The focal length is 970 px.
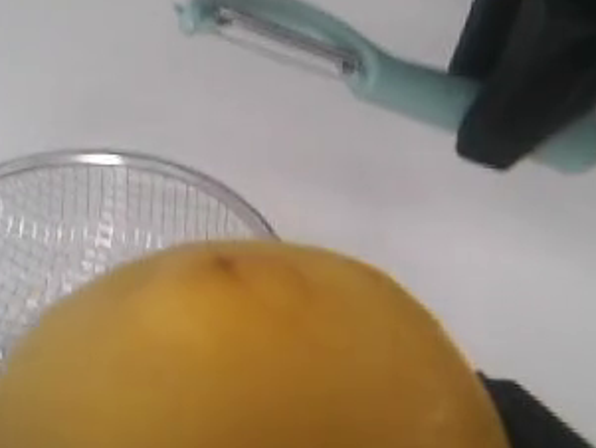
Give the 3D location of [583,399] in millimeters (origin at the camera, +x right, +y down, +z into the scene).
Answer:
(121, 74, 431)

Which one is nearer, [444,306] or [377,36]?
[444,306]

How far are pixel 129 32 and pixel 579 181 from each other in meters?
0.308

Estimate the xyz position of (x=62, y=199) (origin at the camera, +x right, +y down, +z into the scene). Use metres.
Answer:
(-0.114, -0.012, 0.466)

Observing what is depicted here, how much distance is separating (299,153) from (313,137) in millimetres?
16

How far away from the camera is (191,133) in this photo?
1.867ft

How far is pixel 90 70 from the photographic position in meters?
0.621

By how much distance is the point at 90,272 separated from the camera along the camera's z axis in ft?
1.549

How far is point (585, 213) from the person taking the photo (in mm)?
509

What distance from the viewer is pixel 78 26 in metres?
0.658

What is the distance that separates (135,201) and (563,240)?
212 millimetres

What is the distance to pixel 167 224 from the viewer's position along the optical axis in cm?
45.9

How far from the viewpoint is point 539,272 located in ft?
1.584

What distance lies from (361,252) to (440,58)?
0.555 feet

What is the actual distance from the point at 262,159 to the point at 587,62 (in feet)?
0.940

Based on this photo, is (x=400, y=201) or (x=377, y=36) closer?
(x=400, y=201)

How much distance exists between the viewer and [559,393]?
434 millimetres

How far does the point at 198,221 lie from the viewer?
455 millimetres

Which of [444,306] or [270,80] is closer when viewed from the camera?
[444,306]

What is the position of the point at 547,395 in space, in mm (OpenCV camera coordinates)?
(107, 73, 433)

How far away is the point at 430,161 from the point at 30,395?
46.1cm
